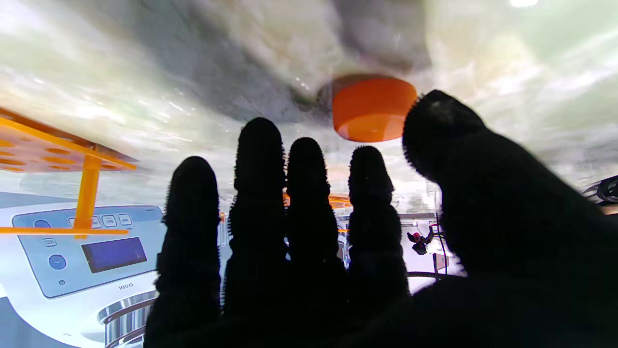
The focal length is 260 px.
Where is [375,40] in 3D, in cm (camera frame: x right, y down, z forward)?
(1.9, -3.8, 7.5)

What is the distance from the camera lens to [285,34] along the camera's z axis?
0.07 m

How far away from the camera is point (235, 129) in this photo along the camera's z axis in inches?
5.54

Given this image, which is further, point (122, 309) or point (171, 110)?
point (122, 309)

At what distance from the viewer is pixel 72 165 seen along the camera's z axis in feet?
0.58

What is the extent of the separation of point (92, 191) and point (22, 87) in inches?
3.21

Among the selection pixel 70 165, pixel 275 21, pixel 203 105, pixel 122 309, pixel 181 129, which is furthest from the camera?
pixel 122 309

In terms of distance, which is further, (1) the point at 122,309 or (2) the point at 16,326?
(1) the point at 122,309

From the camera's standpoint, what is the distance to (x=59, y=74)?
0.296 feet

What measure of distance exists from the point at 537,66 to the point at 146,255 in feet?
2.61

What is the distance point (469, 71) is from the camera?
3.54 inches

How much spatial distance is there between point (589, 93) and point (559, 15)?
6.2cm

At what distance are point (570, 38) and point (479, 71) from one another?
0.076 ft

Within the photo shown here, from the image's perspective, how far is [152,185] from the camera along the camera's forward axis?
1.000 feet

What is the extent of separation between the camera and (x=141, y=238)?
667 millimetres

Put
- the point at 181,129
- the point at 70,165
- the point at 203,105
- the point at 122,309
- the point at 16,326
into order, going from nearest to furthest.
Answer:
1. the point at 203,105
2. the point at 181,129
3. the point at 70,165
4. the point at 16,326
5. the point at 122,309

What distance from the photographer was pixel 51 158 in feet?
0.53

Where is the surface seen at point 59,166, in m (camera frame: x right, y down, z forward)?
(-0.171, -0.006, 0.179)

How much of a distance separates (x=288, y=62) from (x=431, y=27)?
4.2 cm

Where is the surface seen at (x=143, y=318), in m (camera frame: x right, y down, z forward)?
(-0.395, 0.347, 0.630)

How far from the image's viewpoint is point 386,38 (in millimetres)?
74

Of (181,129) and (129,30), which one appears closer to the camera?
(129,30)

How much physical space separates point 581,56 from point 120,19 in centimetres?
13.5
